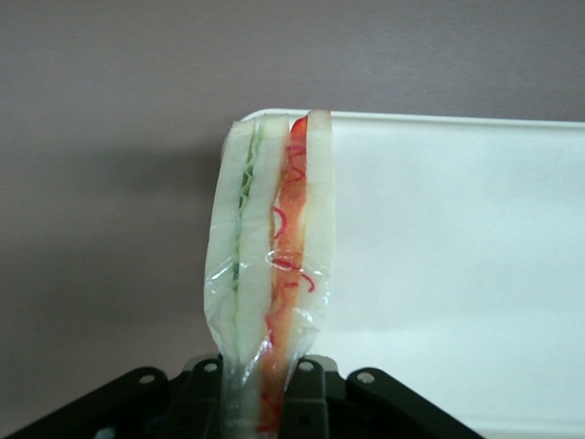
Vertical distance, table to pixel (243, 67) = 0 mm.
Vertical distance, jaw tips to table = 111 mm.
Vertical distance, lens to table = 254 mm.
